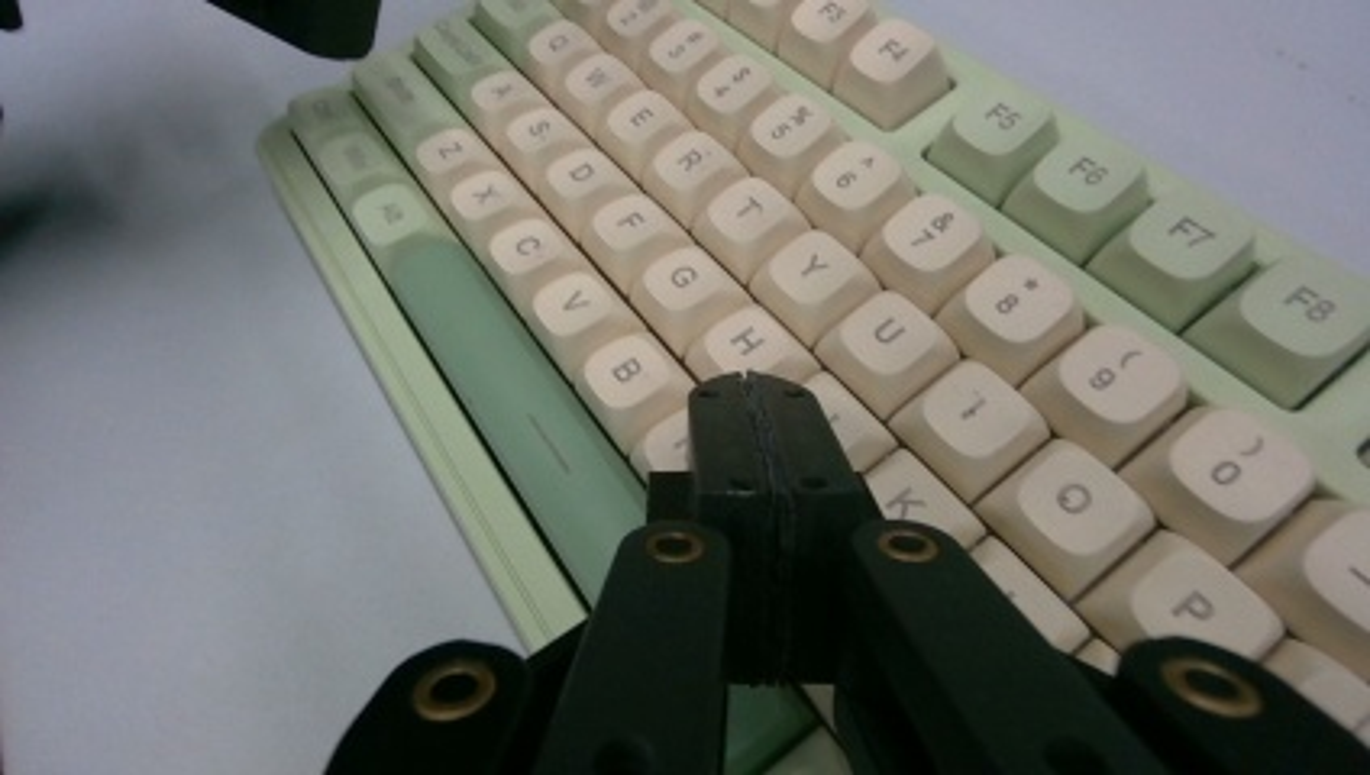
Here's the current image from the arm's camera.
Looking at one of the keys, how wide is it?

1.7 cm.

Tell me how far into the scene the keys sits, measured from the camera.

13.5 cm.

